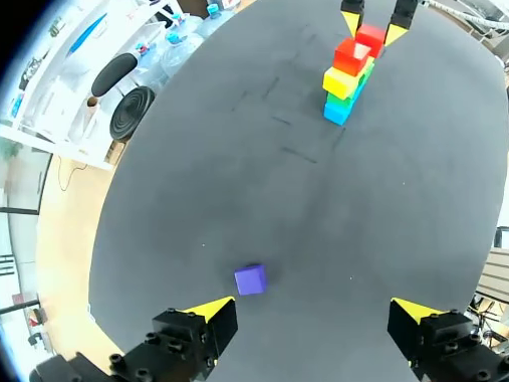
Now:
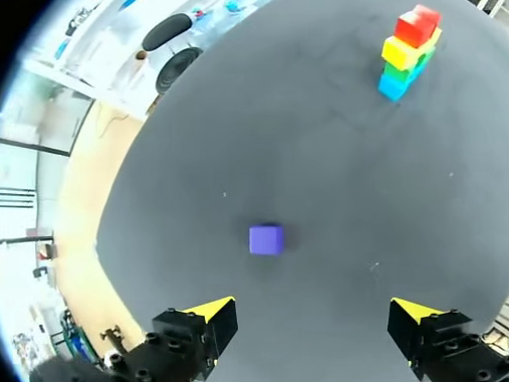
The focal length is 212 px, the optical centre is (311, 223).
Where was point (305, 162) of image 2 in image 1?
[269, 202]
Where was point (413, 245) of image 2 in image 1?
[381, 255]
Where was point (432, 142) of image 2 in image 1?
[382, 156]
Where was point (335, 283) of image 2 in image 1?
[320, 303]
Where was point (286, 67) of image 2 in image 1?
[235, 109]
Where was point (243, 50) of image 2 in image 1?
[191, 96]
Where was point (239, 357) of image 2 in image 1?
out of view
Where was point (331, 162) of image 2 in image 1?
[293, 197]
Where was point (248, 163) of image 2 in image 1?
[218, 212]
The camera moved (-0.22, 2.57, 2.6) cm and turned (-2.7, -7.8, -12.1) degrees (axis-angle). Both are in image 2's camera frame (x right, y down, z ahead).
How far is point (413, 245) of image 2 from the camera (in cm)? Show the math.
Match in image 1: (381, 255)
Lens distortion: too large to triangulate
Depth by eye ≈ 23.1 cm
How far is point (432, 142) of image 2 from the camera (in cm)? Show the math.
Match in image 1: (382, 156)
Lens distortion: too large to triangulate
Depth by eye ≈ 22.7 cm
